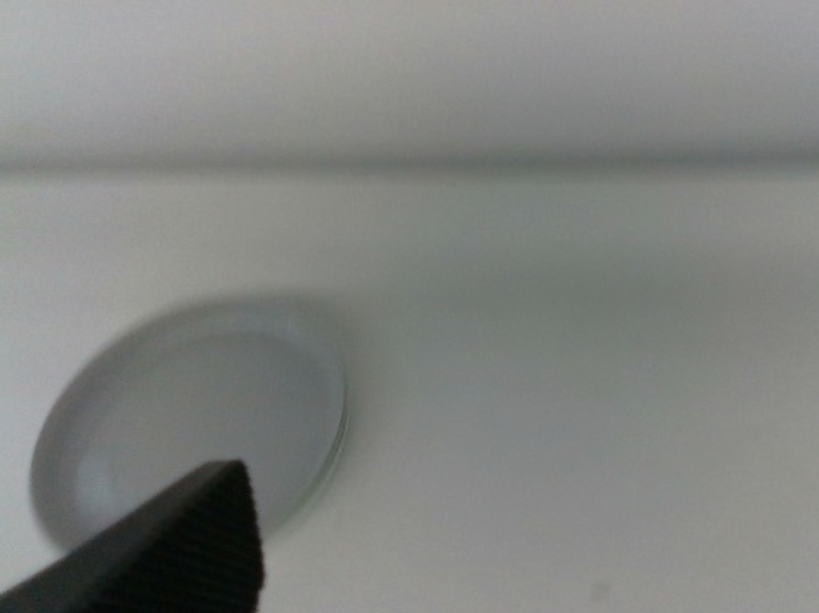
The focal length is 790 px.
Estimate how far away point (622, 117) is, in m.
0.664
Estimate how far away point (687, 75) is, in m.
0.628
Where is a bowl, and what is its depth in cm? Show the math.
Pixel: (182, 427)
Opposite edges: (41, 433), (345, 409)
Span in the image = sqrt((345 - 41)^2 + (433 - 409)^2) = 305 px
Physical span ≈ 19.4 cm
Distance from the camera = focal length * physical span / span in the image = 790 * 19.4 / 305 = 50.2 cm
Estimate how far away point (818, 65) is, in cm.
61.5
